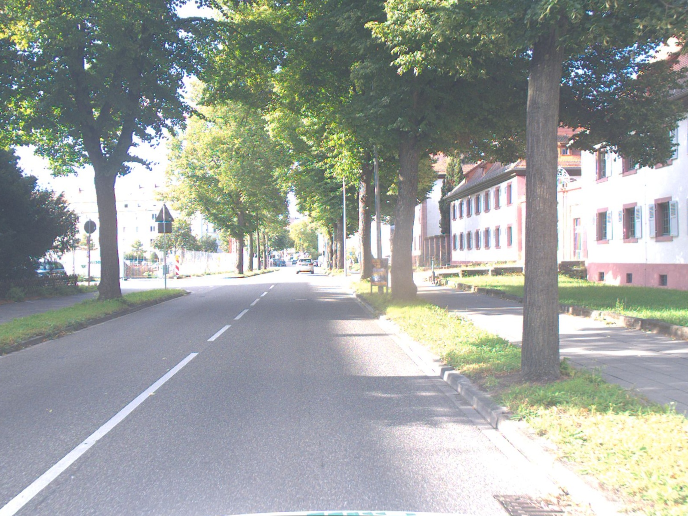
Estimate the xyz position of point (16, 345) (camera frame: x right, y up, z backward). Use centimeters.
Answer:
(-587, -149, -1230)

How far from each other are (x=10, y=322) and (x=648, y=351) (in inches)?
539

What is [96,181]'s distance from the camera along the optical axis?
20.2 m

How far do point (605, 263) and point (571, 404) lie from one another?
3102cm

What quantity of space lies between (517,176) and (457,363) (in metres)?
42.7

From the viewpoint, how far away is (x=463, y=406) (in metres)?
7.28

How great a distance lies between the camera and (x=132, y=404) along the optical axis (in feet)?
23.4

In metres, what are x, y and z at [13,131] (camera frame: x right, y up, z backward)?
(-10.53, 3.84, -21.82)

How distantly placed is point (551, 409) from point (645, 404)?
833 millimetres

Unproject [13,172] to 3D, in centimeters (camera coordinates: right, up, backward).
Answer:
(-1263, 311, -2620)

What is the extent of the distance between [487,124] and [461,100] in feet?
9.12

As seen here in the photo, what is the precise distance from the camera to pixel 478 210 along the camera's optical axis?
2432 inches

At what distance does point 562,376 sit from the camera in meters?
7.38

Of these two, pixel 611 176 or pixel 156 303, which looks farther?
pixel 611 176

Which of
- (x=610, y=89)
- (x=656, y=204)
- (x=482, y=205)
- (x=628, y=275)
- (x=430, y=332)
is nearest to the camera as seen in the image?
(x=430, y=332)

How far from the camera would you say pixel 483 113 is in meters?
18.0

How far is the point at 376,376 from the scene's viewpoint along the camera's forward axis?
8.91 metres

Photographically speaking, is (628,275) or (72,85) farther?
(628,275)

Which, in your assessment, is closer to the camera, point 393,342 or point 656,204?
point 393,342

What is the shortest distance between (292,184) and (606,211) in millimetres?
34269

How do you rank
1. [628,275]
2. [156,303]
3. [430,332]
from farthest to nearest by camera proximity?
[628,275] > [156,303] > [430,332]

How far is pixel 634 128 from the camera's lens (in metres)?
16.0

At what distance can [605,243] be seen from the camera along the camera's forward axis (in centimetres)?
3539
